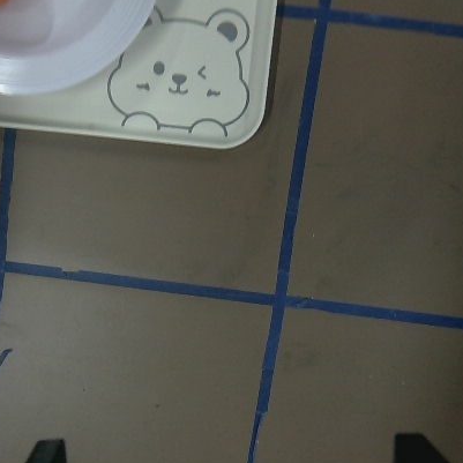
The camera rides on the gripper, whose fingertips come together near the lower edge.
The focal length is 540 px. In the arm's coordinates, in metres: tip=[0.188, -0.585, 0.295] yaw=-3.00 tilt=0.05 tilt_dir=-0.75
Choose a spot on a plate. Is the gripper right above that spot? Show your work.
Plate: at (62, 29)
Going straight down, the gripper lands at: (213, 295)
Offset right in the picture ≈ -0.117 m
Offset up in the picture ≈ 0.223 m
Picture right, in the arm's axes = (cos(yaw), sin(yaw)) = (cos(-3.00), sin(-3.00)) = (-0.990, -0.141)
Picture up, in the arm's axes = (-sin(yaw), cos(yaw)) = (0.141, -0.990)
Move = offset right * picture right + offset up * picture up = -0.117 * (-0.990, -0.141) + 0.223 * (0.141, -0.990) = (0.147, -0.204) m
Target = tip + move = (0.188, -0.585) + (0.147, -0.204) = (0.335, -0.789) m
Length of the move = sqrt(0.147^2 + (-0.204)^2) = 0.251 m
Lined up (within 0.02 m)? 0.251 >= 0.02, so no
